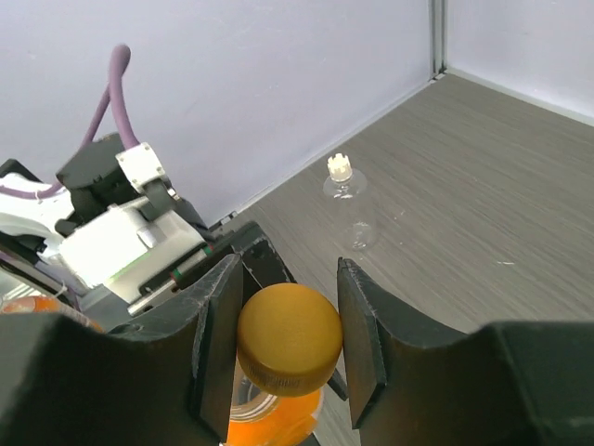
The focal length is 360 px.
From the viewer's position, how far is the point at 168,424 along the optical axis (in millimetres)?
69

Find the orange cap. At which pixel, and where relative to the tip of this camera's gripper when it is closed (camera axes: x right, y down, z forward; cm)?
(290, 346), offset (0.0, 2.3, -2.9)

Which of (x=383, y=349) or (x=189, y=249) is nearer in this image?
(x=383, y=349)

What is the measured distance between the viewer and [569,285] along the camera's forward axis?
49.9 cm

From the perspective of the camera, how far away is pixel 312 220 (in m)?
0.71

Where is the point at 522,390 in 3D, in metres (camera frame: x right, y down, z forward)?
(0.022, 0.016, 0.035)

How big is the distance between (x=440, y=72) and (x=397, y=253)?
0.58 m

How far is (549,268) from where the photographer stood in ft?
1.71

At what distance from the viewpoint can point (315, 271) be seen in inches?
25.11

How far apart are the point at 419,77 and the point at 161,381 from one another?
1.01 metres

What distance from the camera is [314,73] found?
77.1 centimetres

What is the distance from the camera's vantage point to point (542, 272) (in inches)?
20.52

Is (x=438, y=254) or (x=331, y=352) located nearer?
(x=331, y=352)

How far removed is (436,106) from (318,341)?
2.668ft

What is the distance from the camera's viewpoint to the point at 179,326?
77mm

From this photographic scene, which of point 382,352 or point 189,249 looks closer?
point 382,352

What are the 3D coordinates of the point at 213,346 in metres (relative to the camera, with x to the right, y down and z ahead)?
(-0.022, 0.032, 0.095)

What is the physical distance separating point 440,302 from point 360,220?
177 millimetres
